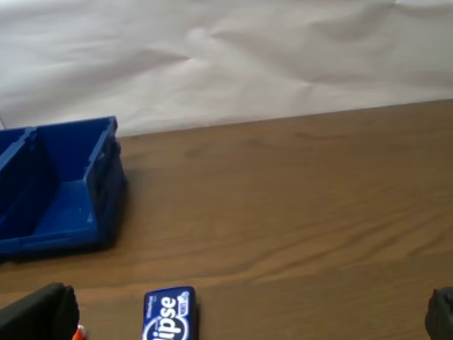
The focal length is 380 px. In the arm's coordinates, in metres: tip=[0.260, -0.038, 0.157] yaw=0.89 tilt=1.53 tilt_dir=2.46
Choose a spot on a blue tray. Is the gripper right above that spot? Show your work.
Blue tray: at (7, 192)
Where the gripper would land: below the picture
Error right in the picture: about -0.254 m
Error up in the picture: about 0.229 m
Picture right, in the arm's axes = (cos(yaw), sin(yaw)) = (cos(0.89), sin(0.89)) = (0.629, 0.777)
Picture up, in the arm's axes = (-sin(yaw), cos(yaw)) = (-0.777, 0.629)
Move = error right * picture right + error up * picture up = -0.254 * (0.629, 0.777) + 0.229 * (-0.777, 0.629) = (-0.338, -0.053) m
Goal = tip + move = (0.260, -0.038) + (-0.338, -0.053) = (-0.078, -0.091) m
Distance to move = sqrt((-0.338)^2 + (-0.053)^2) = 0.342 m
Lined up (within 0.02 m)? 0.342 >= 0.02, so no
